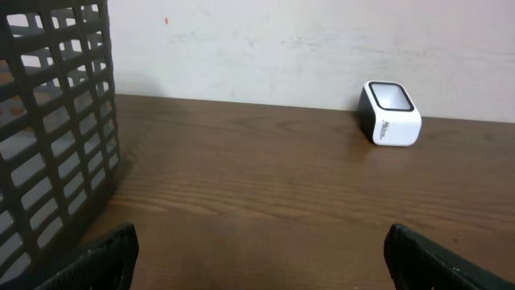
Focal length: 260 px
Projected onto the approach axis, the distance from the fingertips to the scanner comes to 37 cm.
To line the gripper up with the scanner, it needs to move 23 cm to the right.
